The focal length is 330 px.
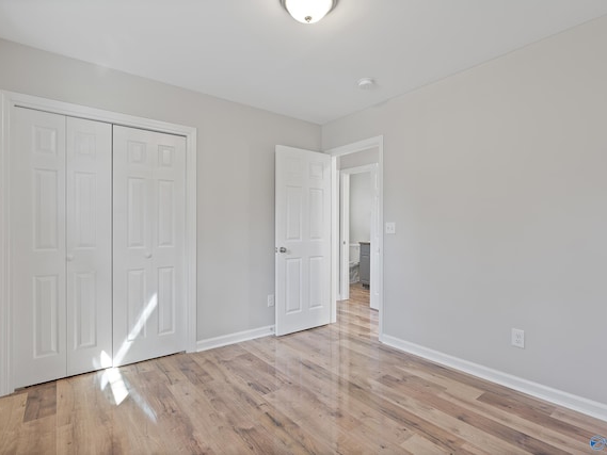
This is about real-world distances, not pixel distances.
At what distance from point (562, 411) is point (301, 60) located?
299 cm

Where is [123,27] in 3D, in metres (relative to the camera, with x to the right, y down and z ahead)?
(-1.17, -1.30, 2.16)

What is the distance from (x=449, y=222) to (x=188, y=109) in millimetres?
2555

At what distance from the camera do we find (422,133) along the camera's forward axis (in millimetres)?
3027

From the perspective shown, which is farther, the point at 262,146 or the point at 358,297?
the point at 358,297

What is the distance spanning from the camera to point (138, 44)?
2345 mm

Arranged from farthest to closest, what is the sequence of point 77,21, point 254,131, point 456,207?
point 254,131 > point 456,207 > point 77,21

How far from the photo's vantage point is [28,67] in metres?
2.37

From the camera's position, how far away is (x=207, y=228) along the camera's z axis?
3.19 meters

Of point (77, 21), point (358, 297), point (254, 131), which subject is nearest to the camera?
point (77, 21)

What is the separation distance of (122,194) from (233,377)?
173 cm

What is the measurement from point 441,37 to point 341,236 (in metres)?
3.27

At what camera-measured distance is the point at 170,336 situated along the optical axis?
3.01 m

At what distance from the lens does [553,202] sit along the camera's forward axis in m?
2.25

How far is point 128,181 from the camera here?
2.77 metres

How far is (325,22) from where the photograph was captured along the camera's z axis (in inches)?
83.4

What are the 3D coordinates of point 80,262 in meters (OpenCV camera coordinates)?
(-1.72, 0.27, 2.57)

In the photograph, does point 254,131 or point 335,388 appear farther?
point 254,131

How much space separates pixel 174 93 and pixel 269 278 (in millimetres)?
2056

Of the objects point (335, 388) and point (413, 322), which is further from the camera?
point (413, 322)

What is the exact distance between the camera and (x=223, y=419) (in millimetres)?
2017

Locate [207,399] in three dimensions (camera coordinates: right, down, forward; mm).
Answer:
(-651, 1163, 2252)

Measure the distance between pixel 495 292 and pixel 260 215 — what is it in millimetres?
2275
